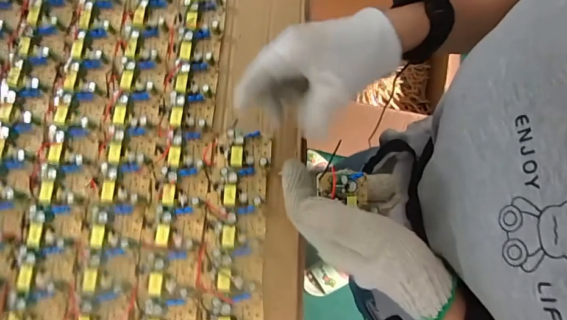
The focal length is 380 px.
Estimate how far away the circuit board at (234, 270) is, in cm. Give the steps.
Opposite edges: (213, 269), (262, 269)
Real size ≈ 4.1 cm
Size in pixels = 262 - 213 = 49 px
Distance from the camera = focal length × real size / size in pixels = 380 × 4.1 / 49 = 31.8 cm
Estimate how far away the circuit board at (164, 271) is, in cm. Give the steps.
Opposite edges: (139, 274), (196, 274)
Real size ≈ 4.7 cm
Size in pixels = 196 - 139 = 57 px
Distance from the camera = focal length × real size / size in pixels = 380 × 4.7 / 57 = 31.3 cm
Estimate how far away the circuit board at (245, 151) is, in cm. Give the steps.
Opposite edges: (218, 144), (271, 144)
Real size ≈ 4.8 cm
Size in pixels = 271 - 218 = 53 px
Distance from the camera = focal length × real size / size in pixels = 380 × 4.8 / 53 = 34.4 cm
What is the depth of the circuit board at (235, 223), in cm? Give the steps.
Opposite edges: (213, 224), (265, 224)
Real size ≈ 4.5 cm
Size in pixels = 265 - 213 = 52 px
Distance from the camera = focal length × real size / size in pixels = 380 × 4.5 / 52 = 32.9 cm
